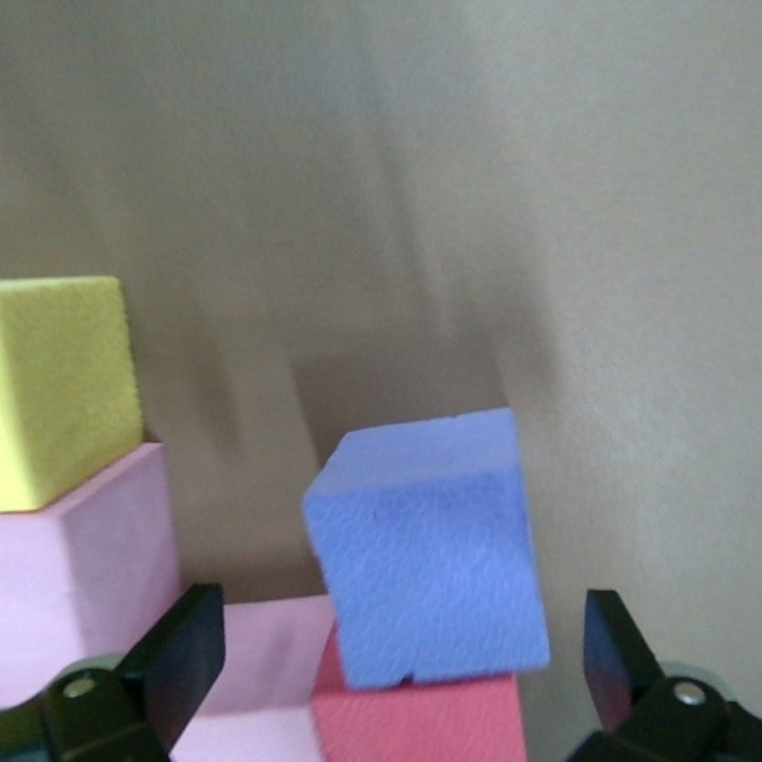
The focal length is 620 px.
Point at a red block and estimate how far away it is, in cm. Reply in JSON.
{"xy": [424, 723], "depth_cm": 15.7}
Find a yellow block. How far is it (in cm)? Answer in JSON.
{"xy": [26, 391], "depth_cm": 16.1}
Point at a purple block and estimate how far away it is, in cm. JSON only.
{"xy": [427, 550], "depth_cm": 14.4}
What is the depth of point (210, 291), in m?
0.207
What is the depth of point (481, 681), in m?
0.153
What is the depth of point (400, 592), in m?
0.147
